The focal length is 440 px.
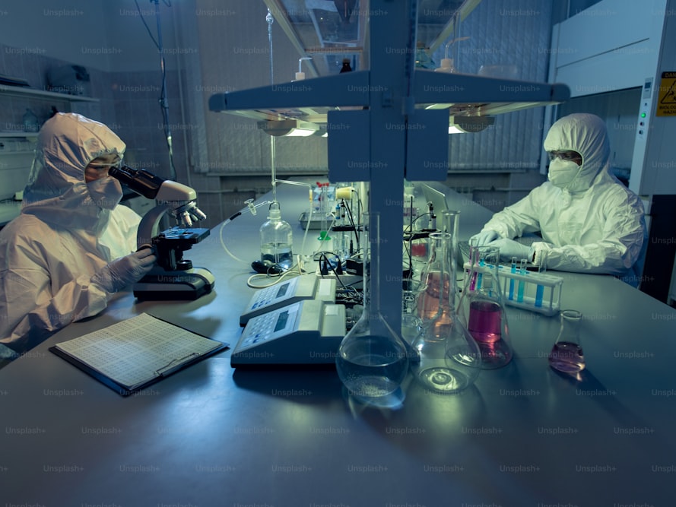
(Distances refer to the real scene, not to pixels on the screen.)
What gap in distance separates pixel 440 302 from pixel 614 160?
3479 millimetres

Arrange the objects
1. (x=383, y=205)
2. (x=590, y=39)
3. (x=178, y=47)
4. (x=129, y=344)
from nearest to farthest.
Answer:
1. (x=383, y=205)
2. (x=129, y=344)
3. (x=590, y=39)
4. (x=178, y=47)

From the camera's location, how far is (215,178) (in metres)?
4.59

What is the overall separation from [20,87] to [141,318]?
2.92 m

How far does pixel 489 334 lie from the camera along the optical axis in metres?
1.01

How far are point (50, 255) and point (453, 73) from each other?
1.46 metres

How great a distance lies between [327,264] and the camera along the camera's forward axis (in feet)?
5.09

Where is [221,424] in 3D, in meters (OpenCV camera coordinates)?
(-0.21, 0.31, 0.79)

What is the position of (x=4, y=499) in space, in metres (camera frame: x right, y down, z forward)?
(-0.48, 0.36, 0.63)

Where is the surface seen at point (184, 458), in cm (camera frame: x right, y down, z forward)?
(-25, 33, 71)

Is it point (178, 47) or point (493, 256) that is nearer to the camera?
point (493, 256)

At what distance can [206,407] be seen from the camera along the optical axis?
837 mm

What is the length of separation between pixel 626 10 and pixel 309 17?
2594mm

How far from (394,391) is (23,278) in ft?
4.05

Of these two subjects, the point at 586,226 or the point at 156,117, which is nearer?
the point at 586,226

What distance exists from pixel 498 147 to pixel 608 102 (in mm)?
969

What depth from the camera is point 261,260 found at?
1715 millimetres

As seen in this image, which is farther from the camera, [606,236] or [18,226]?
[606,236]

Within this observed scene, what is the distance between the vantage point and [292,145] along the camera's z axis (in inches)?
175

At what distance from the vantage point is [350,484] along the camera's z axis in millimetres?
655

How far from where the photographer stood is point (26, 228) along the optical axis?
1.52 m

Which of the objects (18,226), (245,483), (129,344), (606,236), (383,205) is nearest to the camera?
(245,483)

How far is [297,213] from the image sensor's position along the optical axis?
9.32ft
